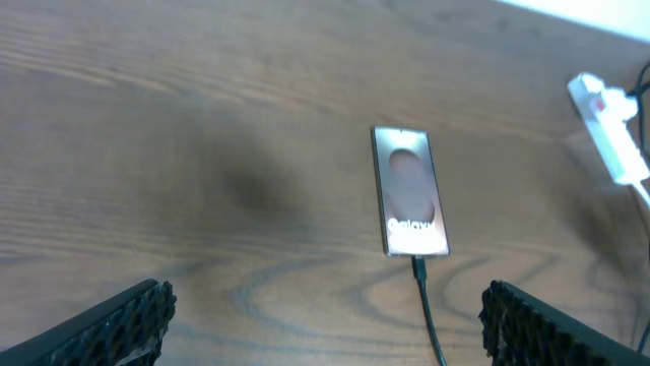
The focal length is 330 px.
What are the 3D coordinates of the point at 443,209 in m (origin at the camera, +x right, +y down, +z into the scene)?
(0.141, 0.031, 0.402)

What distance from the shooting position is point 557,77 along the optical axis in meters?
0.61

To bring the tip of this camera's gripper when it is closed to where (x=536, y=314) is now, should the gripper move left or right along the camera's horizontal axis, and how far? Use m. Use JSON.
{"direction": "right", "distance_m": 0.048}

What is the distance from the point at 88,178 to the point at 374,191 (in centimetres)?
28.4

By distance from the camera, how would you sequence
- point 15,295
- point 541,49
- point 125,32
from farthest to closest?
point 541,49, point 125,32, point 15,295

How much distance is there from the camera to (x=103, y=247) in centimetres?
27.7

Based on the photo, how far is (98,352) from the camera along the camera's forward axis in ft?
0.23

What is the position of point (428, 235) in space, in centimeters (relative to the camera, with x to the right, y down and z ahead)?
(11.3, 5.8, 37.1)

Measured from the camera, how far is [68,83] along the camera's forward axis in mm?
329

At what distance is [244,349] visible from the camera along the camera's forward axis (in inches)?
10.91

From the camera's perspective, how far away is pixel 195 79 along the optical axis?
1.226 ft

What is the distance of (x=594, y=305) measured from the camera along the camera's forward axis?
40.7 centimetres

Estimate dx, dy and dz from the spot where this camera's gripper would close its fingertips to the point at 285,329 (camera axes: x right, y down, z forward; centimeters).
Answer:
(-3.6, 9.6, 19.8)

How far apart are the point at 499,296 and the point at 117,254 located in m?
0.30

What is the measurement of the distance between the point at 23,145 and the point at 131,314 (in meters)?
0.32

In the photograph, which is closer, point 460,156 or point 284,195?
point 284,195

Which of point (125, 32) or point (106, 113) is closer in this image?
point (106, 113)

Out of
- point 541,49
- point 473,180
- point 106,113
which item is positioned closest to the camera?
point 106,113

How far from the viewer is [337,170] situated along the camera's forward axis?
37.9 cm

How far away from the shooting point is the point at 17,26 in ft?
1.11

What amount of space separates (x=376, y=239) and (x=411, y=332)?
98 millimetres

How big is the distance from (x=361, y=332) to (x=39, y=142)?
344 mm

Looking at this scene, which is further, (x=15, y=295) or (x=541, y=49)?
(x=541, y=49)

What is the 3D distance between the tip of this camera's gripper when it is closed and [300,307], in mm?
225

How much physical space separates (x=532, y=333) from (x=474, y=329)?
31.5 cm

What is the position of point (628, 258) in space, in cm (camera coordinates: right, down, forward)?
(42.3, 10.5, 46.0)

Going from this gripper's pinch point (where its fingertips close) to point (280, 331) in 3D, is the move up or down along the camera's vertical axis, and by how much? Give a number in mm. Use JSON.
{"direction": "down", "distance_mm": 97}
